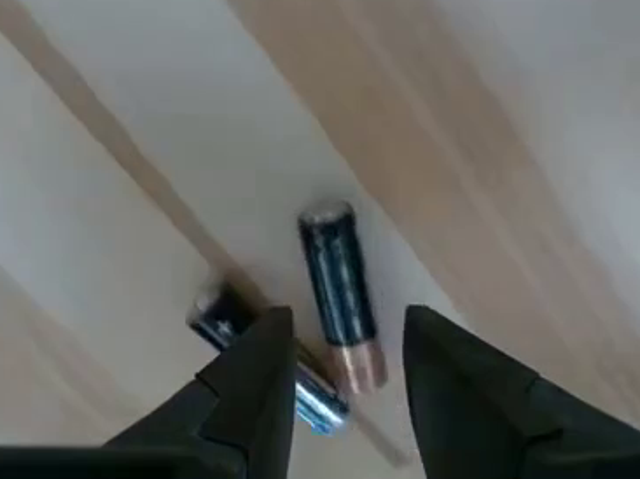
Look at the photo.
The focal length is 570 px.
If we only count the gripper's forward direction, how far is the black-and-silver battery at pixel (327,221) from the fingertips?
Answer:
2.8 centimetres.
